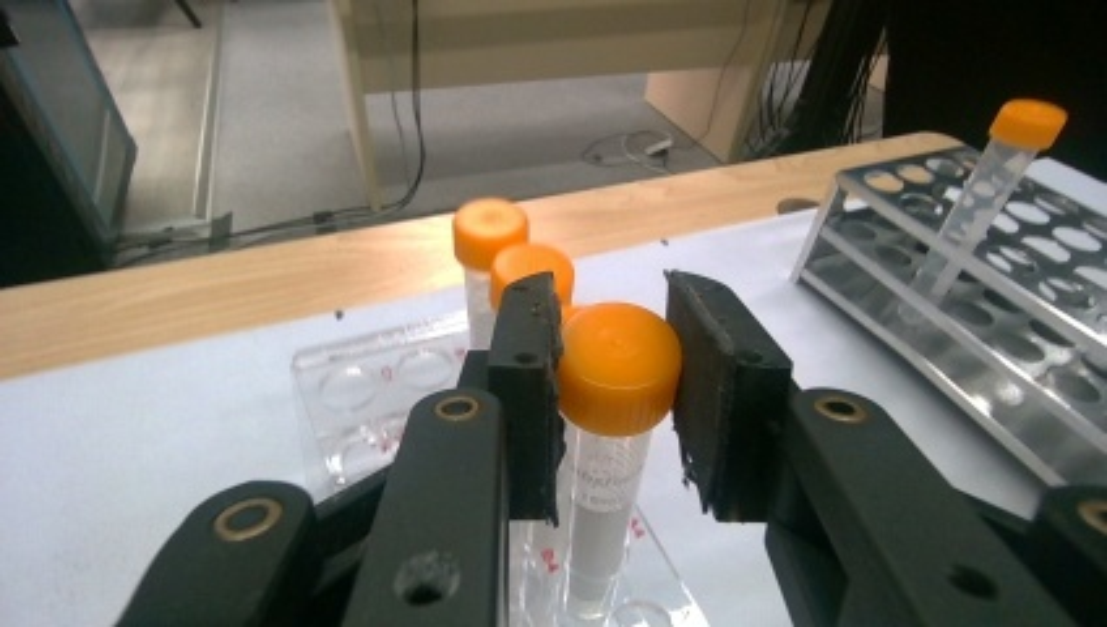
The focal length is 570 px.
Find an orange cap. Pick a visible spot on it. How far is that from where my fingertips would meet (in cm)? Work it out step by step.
Where the fingertips would meet: pixel (603, 323), depth ≈ 11.2 cm
Orange cap: pixel (489, 218), depth ≈ 15.4 cm
Forward = object depth − fingertip depth = 15.4 − 11.2 = 4.2 cm
Right of the fingertips ≈ -2.7 cm
Down from the fingertips ≈ -2.8 cm
Total distance = √(forward² + right² + down²) = √(4.2² + (-2.7)² + (-2.8)²) = 5.7 cm
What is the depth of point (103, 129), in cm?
136.3
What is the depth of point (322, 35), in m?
2.640
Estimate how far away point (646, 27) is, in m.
1.455
